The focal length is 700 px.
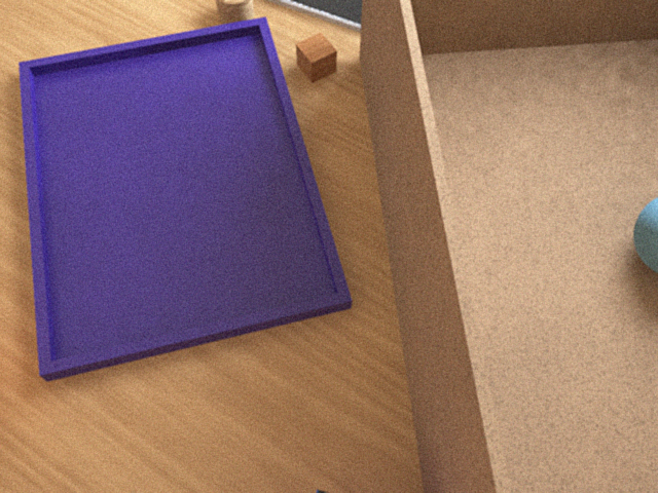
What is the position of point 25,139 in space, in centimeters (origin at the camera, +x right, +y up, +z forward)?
(-22.1, 7.8, 50.5)

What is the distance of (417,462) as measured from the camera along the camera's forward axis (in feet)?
1.346

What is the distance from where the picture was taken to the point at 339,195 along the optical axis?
1.636ft

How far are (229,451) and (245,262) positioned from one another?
125 millimetres

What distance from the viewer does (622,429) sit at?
1.368ft

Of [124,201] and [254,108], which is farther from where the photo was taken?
[254,108]

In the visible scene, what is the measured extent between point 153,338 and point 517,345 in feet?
0.753

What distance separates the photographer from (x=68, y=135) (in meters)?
0.520

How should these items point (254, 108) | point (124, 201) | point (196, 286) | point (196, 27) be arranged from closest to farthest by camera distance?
point (196, 286)
point (124, 201)
point (254, 108)
point (196, 27)

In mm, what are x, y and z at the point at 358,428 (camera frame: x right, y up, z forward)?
(18, -110, 420)

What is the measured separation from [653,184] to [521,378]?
18.4 cm

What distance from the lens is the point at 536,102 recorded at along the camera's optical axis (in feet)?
1.760

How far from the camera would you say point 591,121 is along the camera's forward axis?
1.731 feet

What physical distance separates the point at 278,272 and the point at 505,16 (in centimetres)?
26.5

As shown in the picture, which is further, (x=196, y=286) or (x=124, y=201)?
(x=124, y=201)

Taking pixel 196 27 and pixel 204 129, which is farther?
pixel 196 27

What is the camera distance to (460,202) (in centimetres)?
49.3

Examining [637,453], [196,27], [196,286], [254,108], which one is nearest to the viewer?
[637,453]

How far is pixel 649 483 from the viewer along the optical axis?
40.2cm

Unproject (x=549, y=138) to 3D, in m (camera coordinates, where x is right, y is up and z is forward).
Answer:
(0.165, 0.081, 0.520)

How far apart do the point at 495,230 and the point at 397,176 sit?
0.109 metres

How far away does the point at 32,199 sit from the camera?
481mm

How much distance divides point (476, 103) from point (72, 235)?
0.313m
